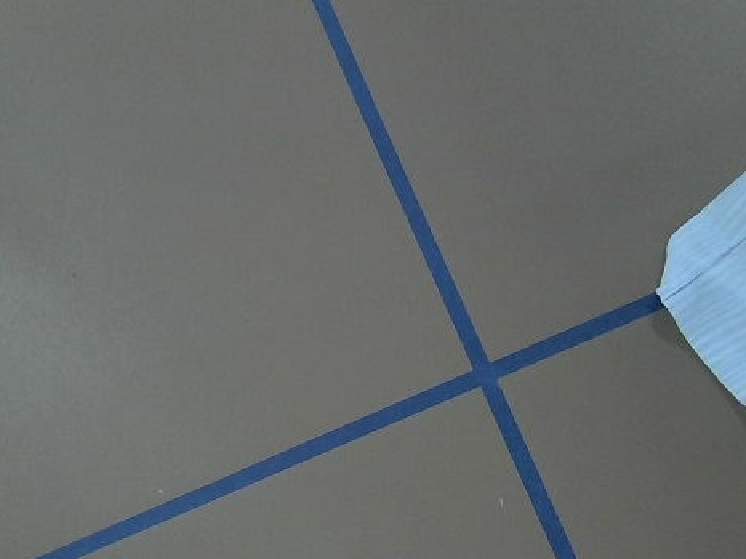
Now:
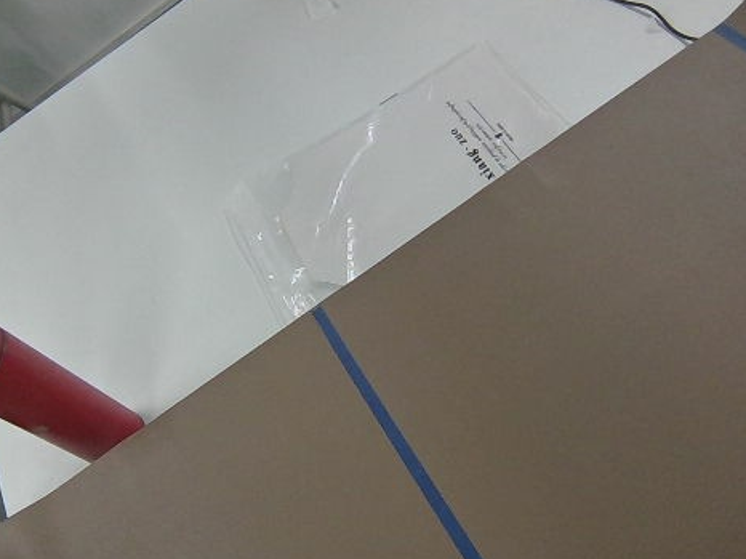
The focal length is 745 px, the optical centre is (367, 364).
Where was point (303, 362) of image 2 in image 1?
out of view
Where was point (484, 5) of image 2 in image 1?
out of view
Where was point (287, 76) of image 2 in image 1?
out of view
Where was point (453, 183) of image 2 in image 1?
out of view
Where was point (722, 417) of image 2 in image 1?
[682, 24]
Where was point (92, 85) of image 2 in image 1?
out of view
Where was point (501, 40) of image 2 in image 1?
out of view
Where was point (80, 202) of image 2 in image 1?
out of view
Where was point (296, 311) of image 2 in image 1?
out of view
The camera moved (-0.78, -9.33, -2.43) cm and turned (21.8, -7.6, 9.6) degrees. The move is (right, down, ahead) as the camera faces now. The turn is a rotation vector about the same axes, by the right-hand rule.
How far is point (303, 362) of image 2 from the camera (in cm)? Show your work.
Match in image 1: out of view, so can't triangulate
Depth: about 59.9 cm
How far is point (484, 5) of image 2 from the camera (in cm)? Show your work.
Match in image 1: out of view, so can't triangulate
Depth: about 85.8 cm
